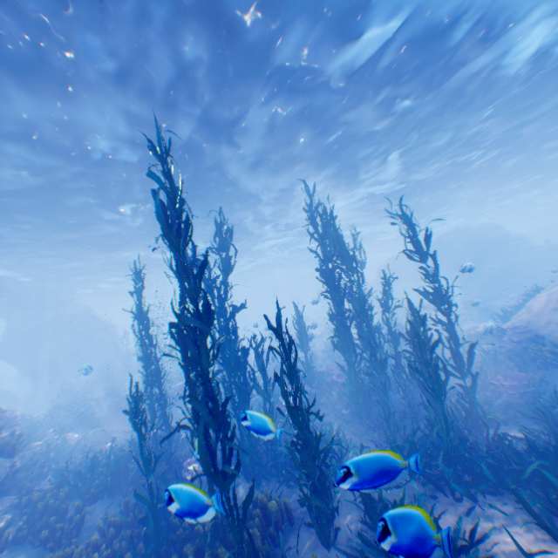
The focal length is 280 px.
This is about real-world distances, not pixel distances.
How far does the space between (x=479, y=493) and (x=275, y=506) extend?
4295mm

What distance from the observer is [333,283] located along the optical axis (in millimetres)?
9609

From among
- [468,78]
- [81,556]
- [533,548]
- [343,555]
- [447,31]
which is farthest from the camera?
[468,78]

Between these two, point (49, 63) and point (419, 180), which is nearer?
point (49, 63)

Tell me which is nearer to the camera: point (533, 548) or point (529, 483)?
point (533, 548)

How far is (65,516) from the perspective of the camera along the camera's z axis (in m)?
7.91

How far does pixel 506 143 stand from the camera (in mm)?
18719

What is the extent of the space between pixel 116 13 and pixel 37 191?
1005 cm

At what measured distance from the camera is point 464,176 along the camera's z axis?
23.5 m

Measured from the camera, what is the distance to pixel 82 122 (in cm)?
975

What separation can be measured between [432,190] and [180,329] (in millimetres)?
27154

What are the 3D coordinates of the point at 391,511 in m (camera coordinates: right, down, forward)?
(0.92, 1.89, 2.27)

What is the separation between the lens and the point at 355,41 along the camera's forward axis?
8859mm

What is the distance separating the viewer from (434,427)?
268 inches

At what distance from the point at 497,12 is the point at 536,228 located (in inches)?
2057

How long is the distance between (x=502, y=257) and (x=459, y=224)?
2035 centimetres

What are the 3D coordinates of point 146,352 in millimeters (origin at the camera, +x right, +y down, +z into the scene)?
(-4524, 2523, 9555)

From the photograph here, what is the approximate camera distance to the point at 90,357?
29.6 meters

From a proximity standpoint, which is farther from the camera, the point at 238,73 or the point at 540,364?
the point at 540,364

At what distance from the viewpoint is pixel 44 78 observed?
7949 millimetres

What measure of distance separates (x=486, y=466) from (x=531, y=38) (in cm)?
1439

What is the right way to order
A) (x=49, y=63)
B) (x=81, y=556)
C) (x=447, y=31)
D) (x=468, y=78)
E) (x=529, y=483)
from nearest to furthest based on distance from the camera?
1. (x=529, y=483)
2. (x=81, y=556)
3. (x=49, y=63)
4. (x=447, y=31)
5. (x=468, y=78)

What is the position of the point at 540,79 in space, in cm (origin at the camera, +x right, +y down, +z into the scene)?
(1198, -911, 1276)
